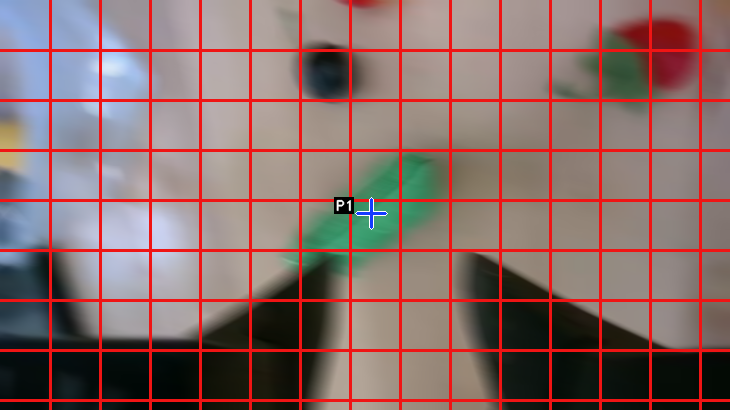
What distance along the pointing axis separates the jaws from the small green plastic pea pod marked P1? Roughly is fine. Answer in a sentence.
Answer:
That'd be 5 cm.
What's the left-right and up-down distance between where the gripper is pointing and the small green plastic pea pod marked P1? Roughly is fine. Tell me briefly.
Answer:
About 1 cm to the left and 0 cm up.
